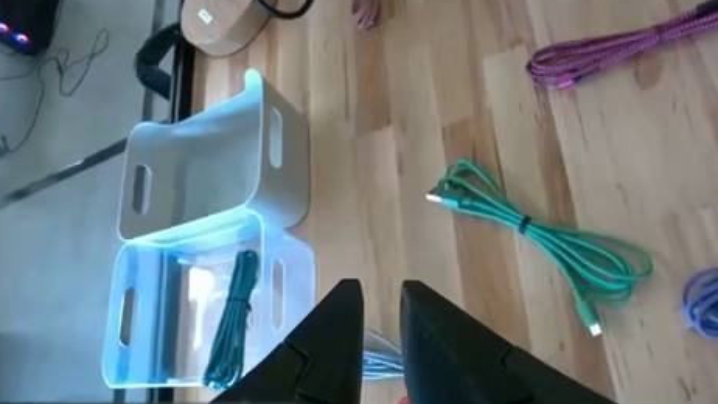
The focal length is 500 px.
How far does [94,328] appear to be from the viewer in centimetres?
203.1

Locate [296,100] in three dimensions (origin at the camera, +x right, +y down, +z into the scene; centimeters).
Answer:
(-6.8, -10.9, 54.4)

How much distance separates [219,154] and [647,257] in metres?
0.43

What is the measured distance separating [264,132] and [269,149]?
0.60 inches

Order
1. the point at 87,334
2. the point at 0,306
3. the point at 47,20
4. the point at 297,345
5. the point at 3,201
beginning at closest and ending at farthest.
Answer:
the point at 297,345 → the point at 87,334 → the point at 0,306 → the point at 3,201 → the point at 47,20

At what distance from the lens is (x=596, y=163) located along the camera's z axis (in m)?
0.36

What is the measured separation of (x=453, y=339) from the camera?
76 millimetres

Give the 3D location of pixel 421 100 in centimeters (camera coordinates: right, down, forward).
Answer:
(5.5, -9.0, 45.7)

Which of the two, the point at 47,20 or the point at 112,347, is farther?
the point at 47,20

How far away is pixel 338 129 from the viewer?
0.50 m

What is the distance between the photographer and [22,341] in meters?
2.30

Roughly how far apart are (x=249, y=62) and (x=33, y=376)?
226.1 centimetres

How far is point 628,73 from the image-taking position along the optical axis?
0.37 metres

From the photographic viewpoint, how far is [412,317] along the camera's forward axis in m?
0.09

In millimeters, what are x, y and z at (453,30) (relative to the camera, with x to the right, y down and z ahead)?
(84, -154, 464)

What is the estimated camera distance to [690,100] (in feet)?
1.12

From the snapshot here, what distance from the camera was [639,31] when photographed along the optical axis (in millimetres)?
364

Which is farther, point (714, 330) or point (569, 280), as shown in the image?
point (569, 280)

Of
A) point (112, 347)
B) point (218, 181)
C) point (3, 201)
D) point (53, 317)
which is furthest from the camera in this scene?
point (3, 201)

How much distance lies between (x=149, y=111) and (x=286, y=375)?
2519 mm

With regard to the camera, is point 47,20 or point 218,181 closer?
point 218,181

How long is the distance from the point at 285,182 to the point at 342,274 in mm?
97

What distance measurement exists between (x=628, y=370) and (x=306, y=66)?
0.41 meters
